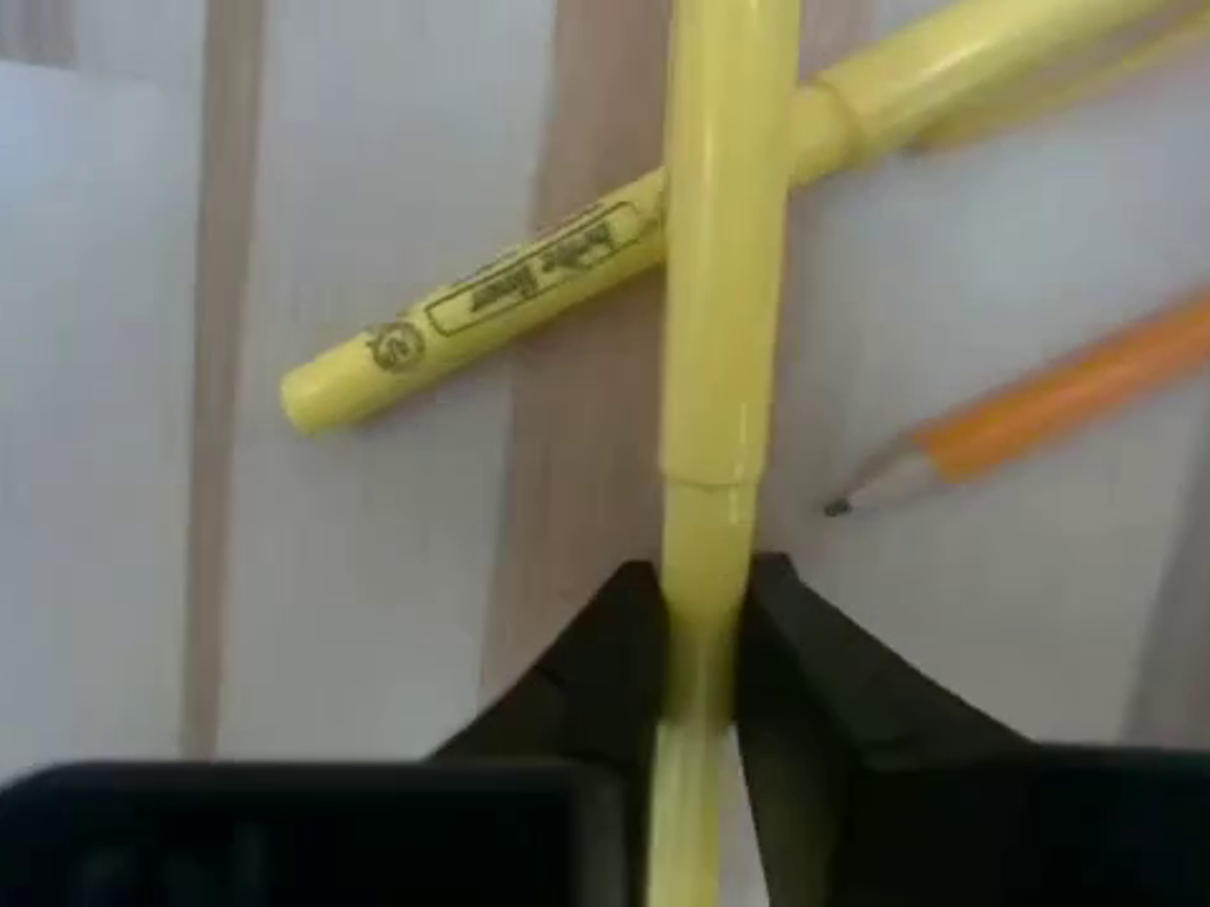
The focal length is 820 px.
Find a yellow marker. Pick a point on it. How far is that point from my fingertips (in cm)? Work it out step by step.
Where the fingertips would meet: at (685, 597), depth: about 10.9 cm
Yellow marker: at (734, 39), depth: about 7.2 cm
Ahead = object depth - fingertip depth = 7.2 - 10.9 = -3.7 cm
Right of the fingertips: about 0.1 cm
Down from the fingertips: about -5.6 cm
Distance = sqrt(ahead^2 + right^2 + down^2) = sqrt((-3.7)^2 + 0.1^2 + (-5.6)^2) = 6.7 cm
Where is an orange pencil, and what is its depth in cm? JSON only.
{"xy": [954, 449], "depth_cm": 9.7}
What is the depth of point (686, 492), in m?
0.083
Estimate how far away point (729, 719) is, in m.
0.093
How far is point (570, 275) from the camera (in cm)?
9.2
